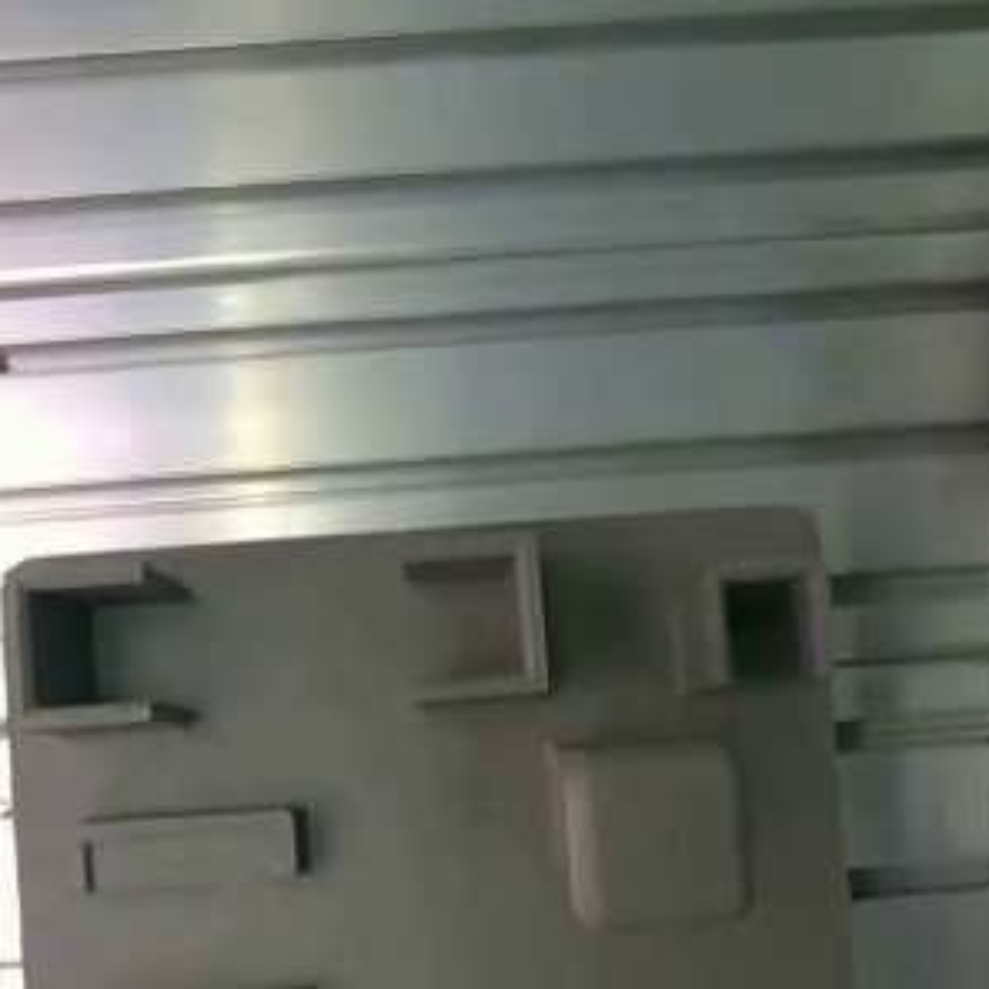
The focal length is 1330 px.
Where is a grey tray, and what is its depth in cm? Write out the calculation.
Position in the image: (402, 870)
Edges: (28, 957), (851, 902)
Size in the image = √((851 − 28)² + (957 − 902)²) = 825 px
Real size ≈ 21.7 cm
Depth = focal length × real size / size in the image = 1330 × 21.7 / 825 = 35.0 cm
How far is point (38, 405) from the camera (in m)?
0.359
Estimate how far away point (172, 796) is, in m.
0.346
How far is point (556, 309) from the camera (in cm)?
36.3
